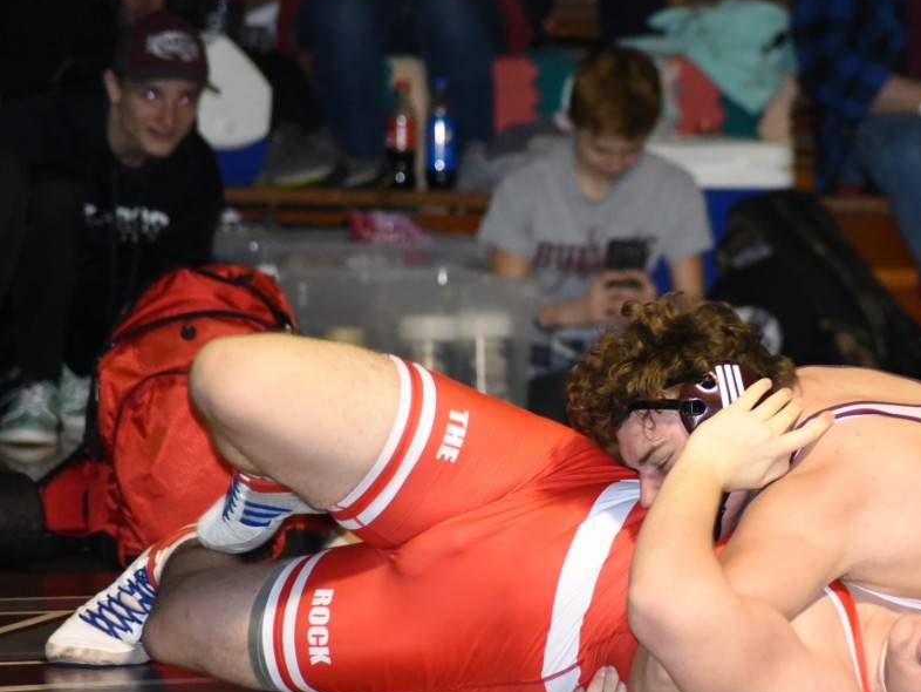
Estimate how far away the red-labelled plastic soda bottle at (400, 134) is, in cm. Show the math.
Edges: (400, 80), (402, 188)
Actual size ≈ 38.6 cm
Apparent size = √((402 − 400)² + (188 − 80)²) = 108 px
Focal length ≈ 3870 px
Distance = focal length × actual size ÷ apparent size = 3870 × 38.6 ÷ 108 = 1383.2 cm
